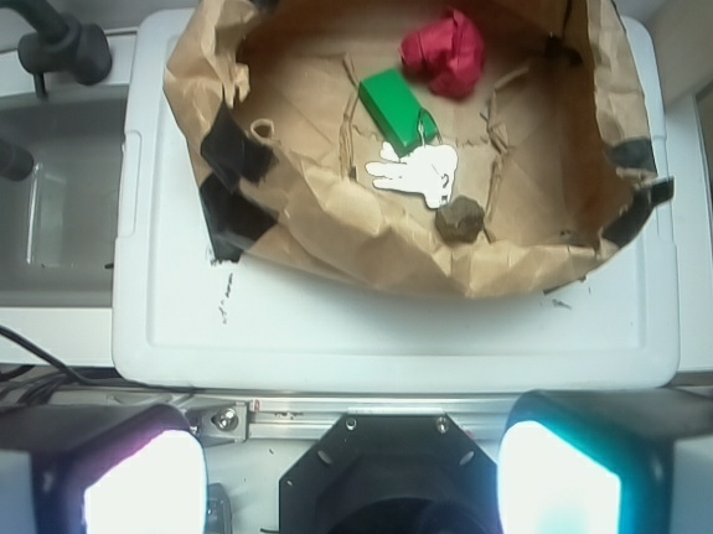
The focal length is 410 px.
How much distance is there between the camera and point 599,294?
0.969 feet

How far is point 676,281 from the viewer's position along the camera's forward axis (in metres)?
0.296

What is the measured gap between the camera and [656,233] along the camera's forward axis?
0.301 metres

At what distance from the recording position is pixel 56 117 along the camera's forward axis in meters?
0.324

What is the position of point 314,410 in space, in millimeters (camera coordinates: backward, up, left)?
(-289, -103, 30)

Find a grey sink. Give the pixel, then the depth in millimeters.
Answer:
[35,216], 317 millimeters

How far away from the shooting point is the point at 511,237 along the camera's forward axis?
11.53 inches

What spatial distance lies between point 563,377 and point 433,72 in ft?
0.780

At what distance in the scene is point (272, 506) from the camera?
11.16 inches

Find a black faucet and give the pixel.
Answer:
(25, 43)

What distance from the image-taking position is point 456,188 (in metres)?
0.298

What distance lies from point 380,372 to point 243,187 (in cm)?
15.4

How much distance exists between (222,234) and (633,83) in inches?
9.74

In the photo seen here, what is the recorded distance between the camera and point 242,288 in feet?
0.951

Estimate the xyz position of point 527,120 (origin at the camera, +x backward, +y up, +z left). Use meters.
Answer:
(-0.301, 0.107, -0.125)

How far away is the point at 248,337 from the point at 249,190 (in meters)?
0.113
